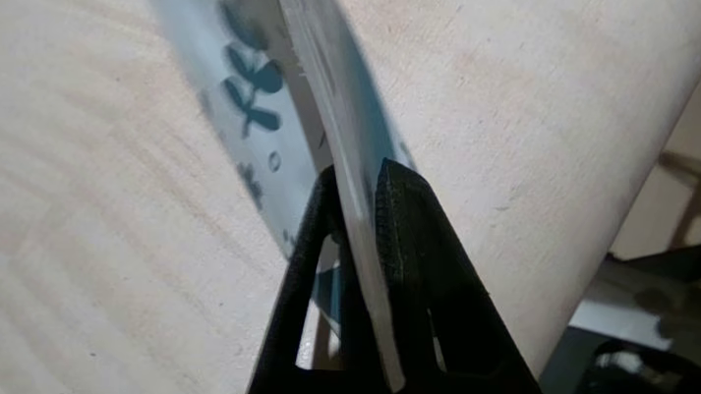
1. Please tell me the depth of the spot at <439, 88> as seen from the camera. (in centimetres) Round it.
~17 cm
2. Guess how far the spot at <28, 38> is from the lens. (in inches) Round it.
~7 in
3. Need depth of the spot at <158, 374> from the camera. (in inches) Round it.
~6 in
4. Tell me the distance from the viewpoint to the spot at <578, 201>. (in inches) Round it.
~7 in
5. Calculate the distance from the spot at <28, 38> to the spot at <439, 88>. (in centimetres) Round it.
~12 cm
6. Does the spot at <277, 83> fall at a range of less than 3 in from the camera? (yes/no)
no
